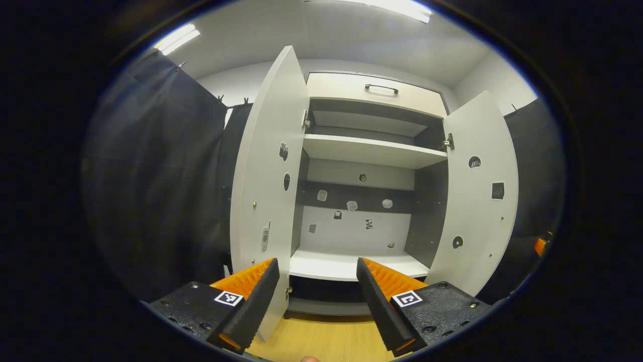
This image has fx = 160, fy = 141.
1. Find the distance between the white shoe cabinet at [368, 151] and the camera. Measure in mm.
177 mm.
2. Find the distance between the dark handle at [381, 88] and the camera. Measure in mm.
150 mm.
3. Find the distance between pixel [391, 260] and the camera. Measure in mm.
194 mm.
4. Find the distance between pixel [391, 178] and the camera. Measure in mm.
236 mm.
5. Find the distance between pixel [430, 81] and the camera. Measure in mm.
256 mm.
6. Find the distance between pixel [443, 184] and the camera. Measure in mm.
148 mm.
7. Say the depth of pixel [334, 193]. Measure in mm.
247 mm.
